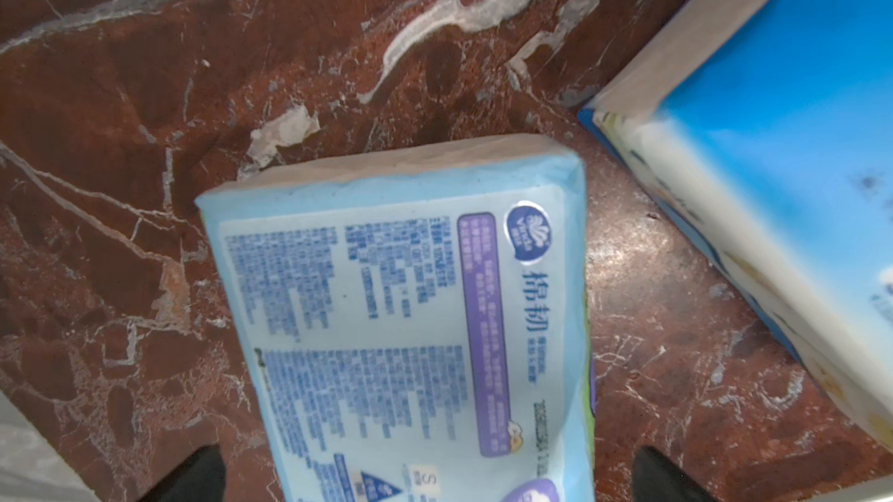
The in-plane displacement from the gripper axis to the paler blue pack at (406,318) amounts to 0.7 cm left and 2.5 cm up.
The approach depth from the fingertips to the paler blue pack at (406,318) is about 2.0 cm.
